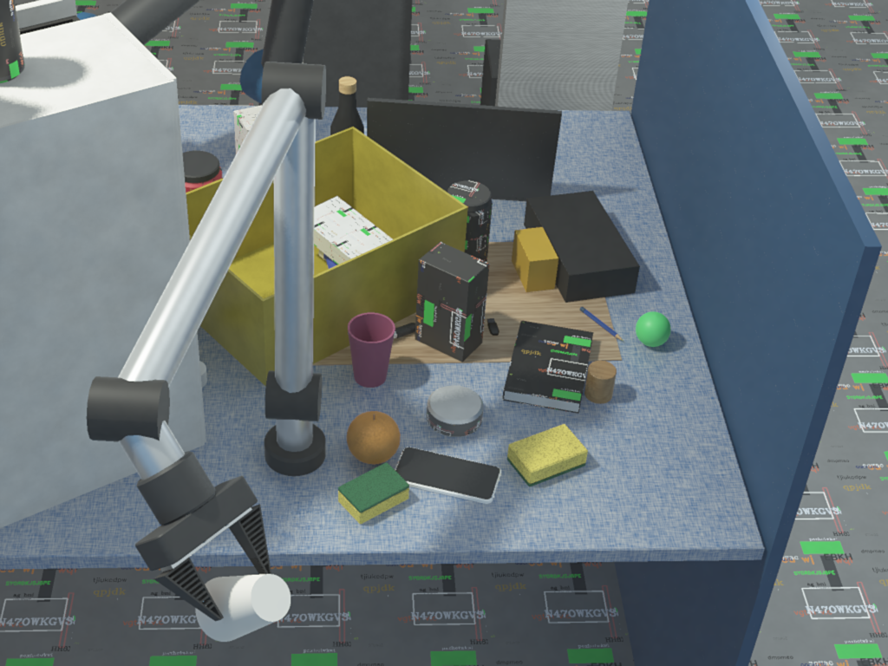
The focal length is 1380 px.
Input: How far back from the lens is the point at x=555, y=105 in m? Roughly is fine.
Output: 3.4
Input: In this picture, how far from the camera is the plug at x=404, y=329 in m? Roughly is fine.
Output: 2.2
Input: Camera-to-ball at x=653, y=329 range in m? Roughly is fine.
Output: 2.2
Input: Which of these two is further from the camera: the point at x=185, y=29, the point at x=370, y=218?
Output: point at x=185, y=29
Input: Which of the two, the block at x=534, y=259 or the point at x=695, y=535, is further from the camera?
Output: block at x=534, y=259
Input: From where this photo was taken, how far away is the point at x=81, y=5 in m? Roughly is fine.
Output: 4.8
